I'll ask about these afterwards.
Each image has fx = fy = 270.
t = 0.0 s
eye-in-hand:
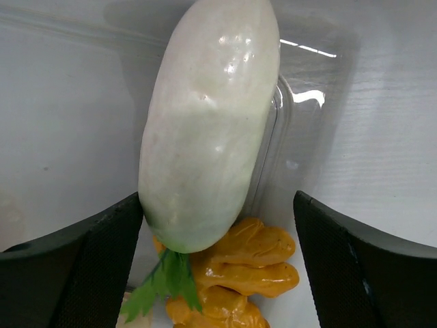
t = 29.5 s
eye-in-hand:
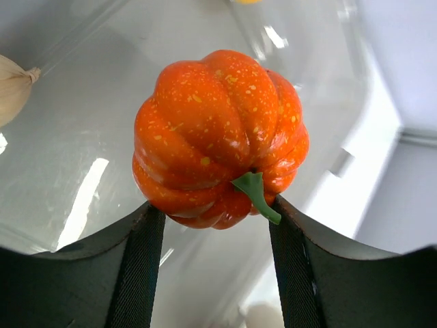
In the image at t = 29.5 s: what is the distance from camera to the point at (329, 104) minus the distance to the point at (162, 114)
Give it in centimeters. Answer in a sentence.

I'd say 32.5cm.

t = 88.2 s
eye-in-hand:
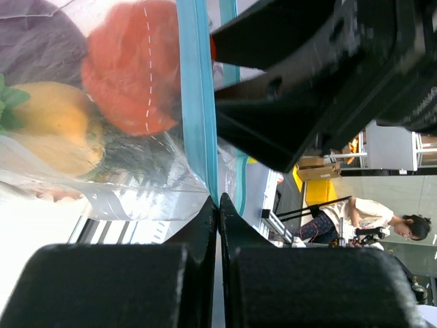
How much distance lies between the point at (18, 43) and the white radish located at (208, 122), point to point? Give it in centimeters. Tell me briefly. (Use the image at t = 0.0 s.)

Best guess: 13.9cm.

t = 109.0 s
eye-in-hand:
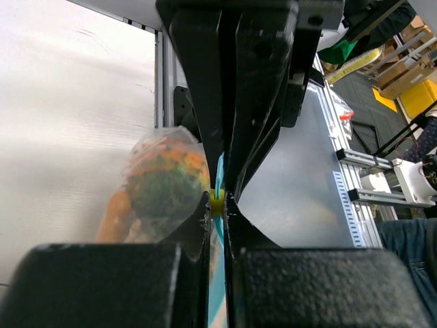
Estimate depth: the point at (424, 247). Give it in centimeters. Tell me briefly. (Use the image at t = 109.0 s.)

Roughly 86.7cm from the viewpoint.

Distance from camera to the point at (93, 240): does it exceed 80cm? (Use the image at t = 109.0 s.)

no

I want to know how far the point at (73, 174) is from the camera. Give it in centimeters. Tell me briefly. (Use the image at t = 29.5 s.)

21.7cm, roughly.

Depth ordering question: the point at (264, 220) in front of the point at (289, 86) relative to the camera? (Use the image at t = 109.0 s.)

no

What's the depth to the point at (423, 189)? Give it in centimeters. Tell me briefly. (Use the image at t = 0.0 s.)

Looks like 17.3cm.

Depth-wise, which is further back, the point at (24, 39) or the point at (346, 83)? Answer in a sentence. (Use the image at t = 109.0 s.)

The point at (346, 83) is the farther one.

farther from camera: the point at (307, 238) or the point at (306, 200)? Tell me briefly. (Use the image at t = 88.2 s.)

The point at (306, 200), by depth.

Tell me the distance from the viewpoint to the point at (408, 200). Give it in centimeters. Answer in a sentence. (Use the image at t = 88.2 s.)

It's about 403.5cm away.

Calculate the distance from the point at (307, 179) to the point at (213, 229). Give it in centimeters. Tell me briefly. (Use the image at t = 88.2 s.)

Approximately 462.7cm.

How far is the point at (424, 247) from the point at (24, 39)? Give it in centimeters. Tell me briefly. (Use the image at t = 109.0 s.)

approx 117.5cm

